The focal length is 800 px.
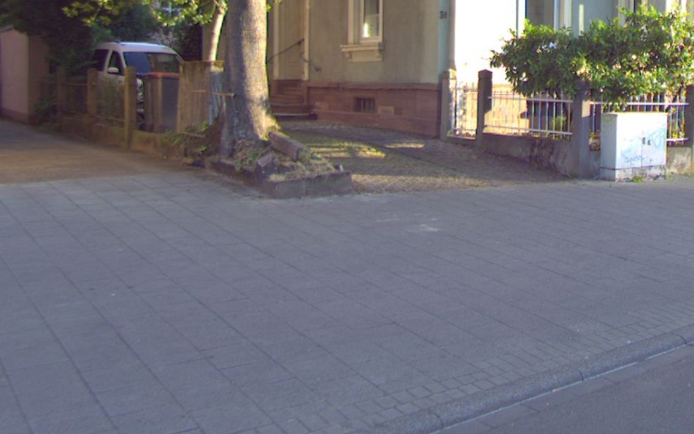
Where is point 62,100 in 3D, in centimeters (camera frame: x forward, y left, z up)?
(2009, 657, 270)

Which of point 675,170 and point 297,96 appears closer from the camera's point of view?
point 675,170

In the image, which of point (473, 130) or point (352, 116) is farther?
point (352, 116)

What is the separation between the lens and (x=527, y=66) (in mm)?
12106

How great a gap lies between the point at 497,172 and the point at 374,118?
17.8ft

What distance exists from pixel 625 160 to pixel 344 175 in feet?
14.4

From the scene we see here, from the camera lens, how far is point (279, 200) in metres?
8.95

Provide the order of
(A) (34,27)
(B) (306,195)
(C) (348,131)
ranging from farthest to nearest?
(A) (34,27)
(C) (348,131)
(B) (306,195)

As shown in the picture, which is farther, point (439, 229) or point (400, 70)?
point (400, 70)

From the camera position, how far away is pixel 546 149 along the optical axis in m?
11.9

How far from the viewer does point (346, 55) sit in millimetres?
17324

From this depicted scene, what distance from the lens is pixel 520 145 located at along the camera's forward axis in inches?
489

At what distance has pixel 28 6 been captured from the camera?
20.4 metres

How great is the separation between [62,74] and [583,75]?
13431 mm

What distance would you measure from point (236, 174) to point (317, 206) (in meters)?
1.87

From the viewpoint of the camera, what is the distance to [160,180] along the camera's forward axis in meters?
9.92

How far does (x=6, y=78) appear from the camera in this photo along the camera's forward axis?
26.3 meters

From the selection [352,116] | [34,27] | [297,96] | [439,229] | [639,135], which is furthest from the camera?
[34,27]

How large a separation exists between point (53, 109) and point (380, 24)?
9.18 m

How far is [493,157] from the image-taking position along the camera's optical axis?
12.4 metres

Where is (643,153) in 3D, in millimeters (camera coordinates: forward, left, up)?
(11391, -4366, 861)

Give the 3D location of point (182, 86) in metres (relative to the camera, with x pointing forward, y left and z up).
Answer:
(12.92, 2.52, 1.97)

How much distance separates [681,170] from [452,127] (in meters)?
4.12
